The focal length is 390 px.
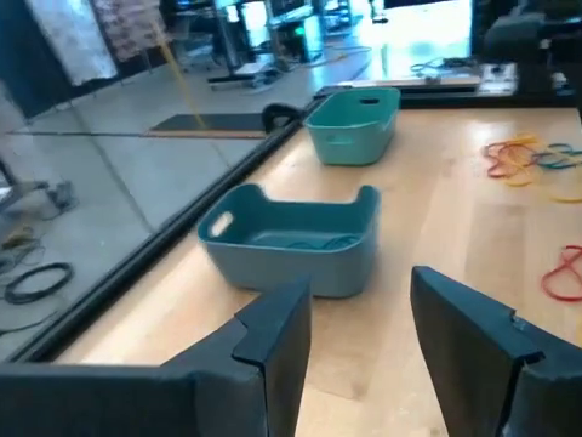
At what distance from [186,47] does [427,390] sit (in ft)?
17.308

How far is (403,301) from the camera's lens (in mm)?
308

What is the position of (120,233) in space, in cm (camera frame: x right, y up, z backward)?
(-93.1, -8.5, -224.9)

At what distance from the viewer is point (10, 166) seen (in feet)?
9.678

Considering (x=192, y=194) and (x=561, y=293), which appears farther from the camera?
(x=192, y=194)

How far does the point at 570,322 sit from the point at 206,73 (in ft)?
16.869

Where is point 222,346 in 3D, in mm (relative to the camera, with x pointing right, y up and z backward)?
(-11, -21, -65)

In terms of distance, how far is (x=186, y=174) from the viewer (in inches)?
107.70

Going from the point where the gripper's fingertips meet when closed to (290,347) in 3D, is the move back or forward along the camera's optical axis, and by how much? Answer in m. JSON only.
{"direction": "back", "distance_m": 0.033}

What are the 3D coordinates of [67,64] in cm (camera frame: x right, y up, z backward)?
(-252.4, 173.9, -469.2)

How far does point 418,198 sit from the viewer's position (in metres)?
0.426

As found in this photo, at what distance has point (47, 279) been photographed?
2006 mm

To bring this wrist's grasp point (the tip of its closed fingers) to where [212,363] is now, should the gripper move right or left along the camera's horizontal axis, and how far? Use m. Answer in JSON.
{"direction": "left", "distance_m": 0.032}

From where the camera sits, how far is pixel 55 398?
37 mm

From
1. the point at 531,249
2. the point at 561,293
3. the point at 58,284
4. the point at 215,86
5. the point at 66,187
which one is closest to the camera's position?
the point at 561,293

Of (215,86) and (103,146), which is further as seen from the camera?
(215,86)

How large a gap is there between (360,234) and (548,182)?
218 millimetres

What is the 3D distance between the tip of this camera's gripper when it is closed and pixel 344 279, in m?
0.201

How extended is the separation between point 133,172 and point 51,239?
2.531ft

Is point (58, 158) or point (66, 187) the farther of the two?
point (58, 158)

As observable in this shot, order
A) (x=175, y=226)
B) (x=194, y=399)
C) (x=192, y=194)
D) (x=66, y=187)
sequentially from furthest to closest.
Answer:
(x=66, y=187) → (x=192, y=194) → (x=175, y=226) → (x=194, y=399)

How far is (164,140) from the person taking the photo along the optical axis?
3.385 m

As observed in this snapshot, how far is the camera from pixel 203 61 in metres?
5.057

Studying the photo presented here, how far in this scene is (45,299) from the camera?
73.89 inches

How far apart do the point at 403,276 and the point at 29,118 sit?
5011 mm

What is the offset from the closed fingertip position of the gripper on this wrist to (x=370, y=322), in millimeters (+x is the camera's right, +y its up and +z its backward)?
(41, -60, -190)

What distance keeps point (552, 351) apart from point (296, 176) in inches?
18.81
